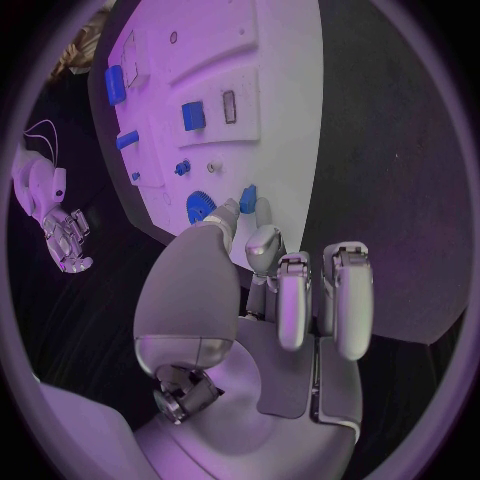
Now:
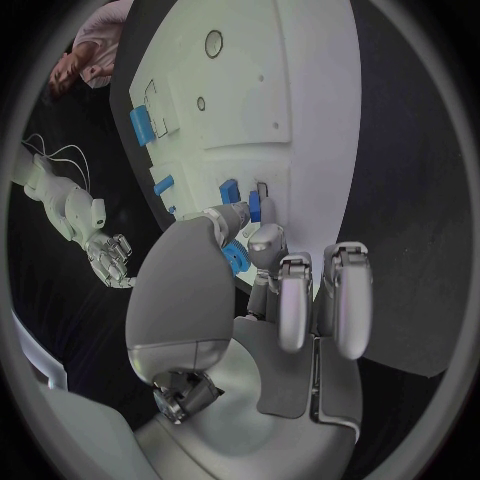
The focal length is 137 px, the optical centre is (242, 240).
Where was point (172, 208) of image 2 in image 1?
[136, 175]
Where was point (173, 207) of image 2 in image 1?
[137, 173]
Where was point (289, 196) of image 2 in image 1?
[260, 104]
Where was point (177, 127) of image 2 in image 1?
[148, 73]
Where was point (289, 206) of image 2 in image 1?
[261, 118]
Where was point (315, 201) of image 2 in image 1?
[290, 103]
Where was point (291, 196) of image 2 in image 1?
[262, 104]
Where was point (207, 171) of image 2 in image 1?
[172, 108]
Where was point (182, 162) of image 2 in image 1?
[149, 112]
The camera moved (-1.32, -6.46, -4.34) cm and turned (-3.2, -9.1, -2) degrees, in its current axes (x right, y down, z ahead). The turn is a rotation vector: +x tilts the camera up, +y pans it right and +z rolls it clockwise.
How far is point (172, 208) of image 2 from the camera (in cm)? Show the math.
In image 1: (136, 175)
Lens distortion: too large to triangulate
Depth by eye ≈ 27.8 cm
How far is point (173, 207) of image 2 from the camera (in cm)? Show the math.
In image 1: (137, 173)
Lens distortion: too large to triangulate
Depth by eye ≈ 28.0 cm
